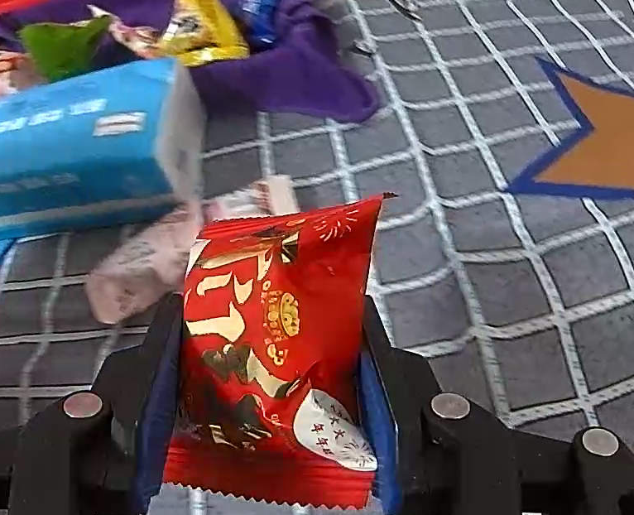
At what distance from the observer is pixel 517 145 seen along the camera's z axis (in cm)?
26.6

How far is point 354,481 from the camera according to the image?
0.094 metres

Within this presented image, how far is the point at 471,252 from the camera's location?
23.3 cm

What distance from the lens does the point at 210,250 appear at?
0.110 m

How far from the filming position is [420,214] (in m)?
0.251

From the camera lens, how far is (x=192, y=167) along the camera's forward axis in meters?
0.281

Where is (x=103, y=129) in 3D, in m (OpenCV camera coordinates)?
(-0.110, -0.064, 0.242)

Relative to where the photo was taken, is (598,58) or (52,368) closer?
(52,368)

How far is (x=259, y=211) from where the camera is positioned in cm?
24.0

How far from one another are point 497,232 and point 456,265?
0.029 metres

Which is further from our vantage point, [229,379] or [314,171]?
[314,171]

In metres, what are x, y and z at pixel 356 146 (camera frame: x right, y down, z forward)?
(0.023, -0.063, 0.288)

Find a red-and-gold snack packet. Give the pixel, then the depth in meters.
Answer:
(274,345), 0.093 meters

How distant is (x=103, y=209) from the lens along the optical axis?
0.265 metres

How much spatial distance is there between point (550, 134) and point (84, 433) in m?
0.276

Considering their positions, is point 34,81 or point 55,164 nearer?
point 55,164

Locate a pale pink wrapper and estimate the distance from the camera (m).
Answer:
(150, 271), 0.236 m

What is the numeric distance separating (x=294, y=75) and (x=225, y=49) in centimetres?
7.2

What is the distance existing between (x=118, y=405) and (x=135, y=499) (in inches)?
0.71
